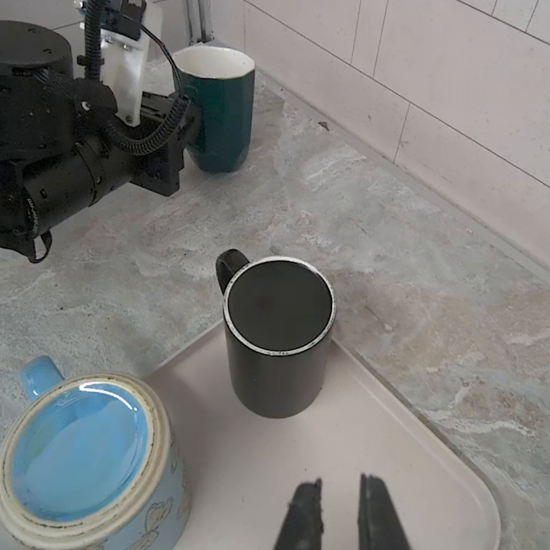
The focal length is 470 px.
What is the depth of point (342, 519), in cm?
34.0
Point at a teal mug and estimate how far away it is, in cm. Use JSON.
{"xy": [212, 81], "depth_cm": 45.4}
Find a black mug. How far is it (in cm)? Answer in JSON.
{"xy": [277, 293], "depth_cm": 34.1}
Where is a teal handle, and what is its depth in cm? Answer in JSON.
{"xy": [40, 374], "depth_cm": 28.1}
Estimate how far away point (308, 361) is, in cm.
32.7
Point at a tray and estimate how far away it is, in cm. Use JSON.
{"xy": [249, 456], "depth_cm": 36.0}
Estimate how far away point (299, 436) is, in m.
0.373
